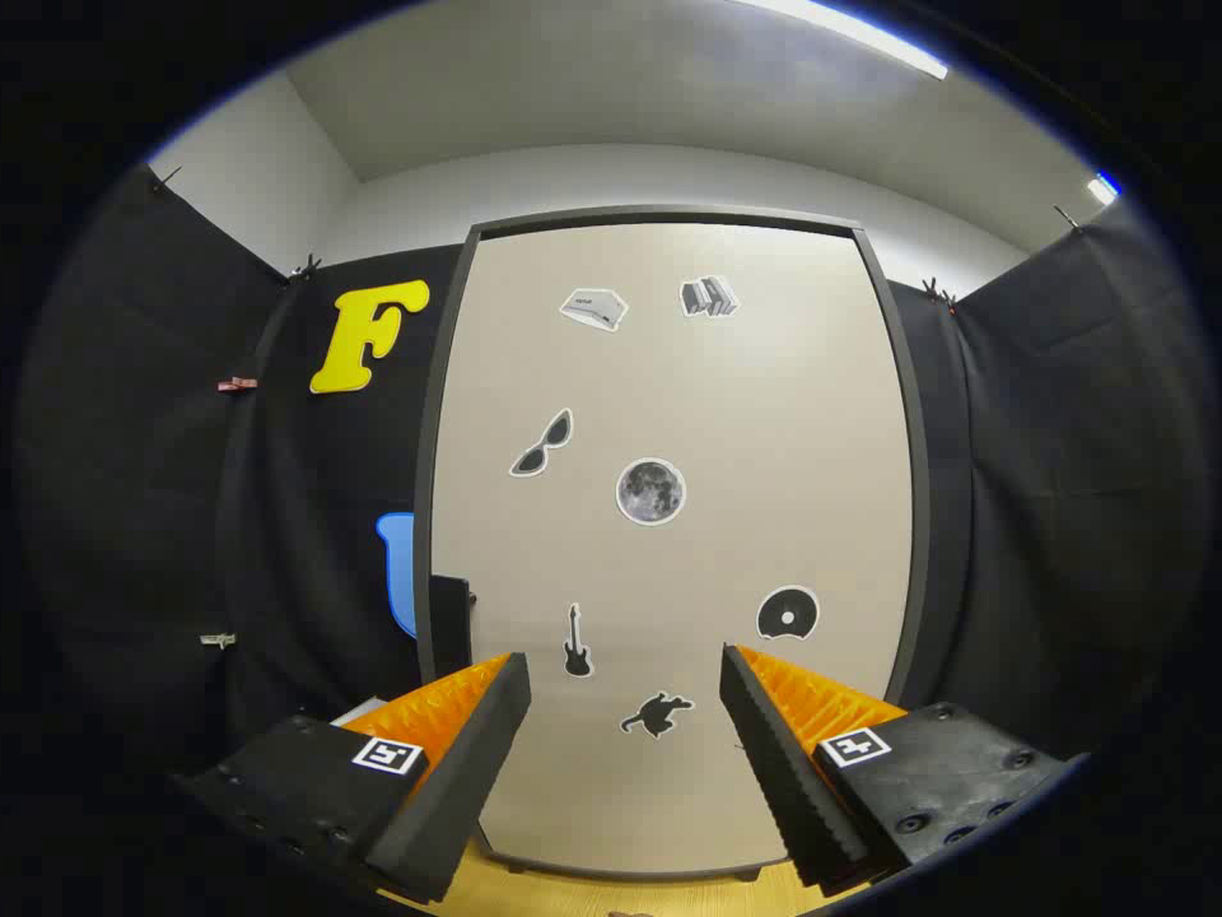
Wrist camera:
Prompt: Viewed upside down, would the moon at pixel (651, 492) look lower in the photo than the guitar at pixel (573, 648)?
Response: yes

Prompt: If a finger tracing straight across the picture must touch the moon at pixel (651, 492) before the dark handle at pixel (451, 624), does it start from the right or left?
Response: right

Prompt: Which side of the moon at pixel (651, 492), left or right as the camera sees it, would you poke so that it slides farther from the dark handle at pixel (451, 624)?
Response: left

